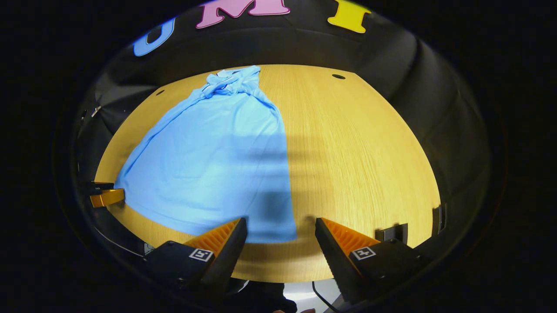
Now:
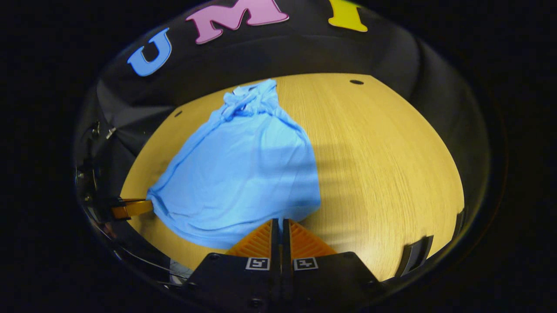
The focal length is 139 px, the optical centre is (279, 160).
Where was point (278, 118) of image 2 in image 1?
[255, 97]
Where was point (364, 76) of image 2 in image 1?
[348, 72]
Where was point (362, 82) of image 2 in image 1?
[343, 77]
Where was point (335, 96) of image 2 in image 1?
[314, 86]
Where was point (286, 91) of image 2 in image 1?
[268, 78]
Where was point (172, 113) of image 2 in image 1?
[154, 92]
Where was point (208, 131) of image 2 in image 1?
[186, 107]
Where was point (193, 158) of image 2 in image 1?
[168, 131]
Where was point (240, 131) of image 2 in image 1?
[217, 107]
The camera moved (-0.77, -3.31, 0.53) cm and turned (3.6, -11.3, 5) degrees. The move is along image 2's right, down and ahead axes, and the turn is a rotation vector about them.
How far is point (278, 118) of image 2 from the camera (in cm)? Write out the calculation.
Match in image 1: (255, 97)
Lens distortion: too large to triangulate
Estimated depth ≈ 31.6 cm
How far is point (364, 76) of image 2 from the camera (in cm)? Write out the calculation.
Match in image 1: (348, 72)
Lens distortion: too large to triangulate
Estimated depth ≈ 43.9 cm
